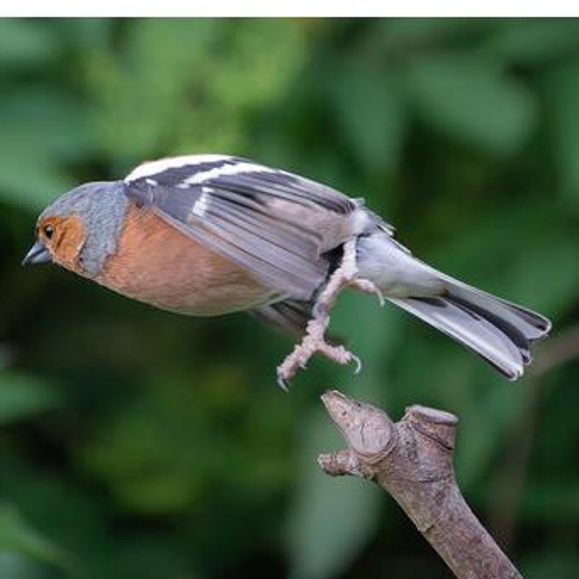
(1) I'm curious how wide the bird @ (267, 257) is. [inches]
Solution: Roughly 2.2 in.
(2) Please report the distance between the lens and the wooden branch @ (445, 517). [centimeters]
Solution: Roughly 57.0 cm.
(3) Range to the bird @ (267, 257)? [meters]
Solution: Roughly 0.594 m.
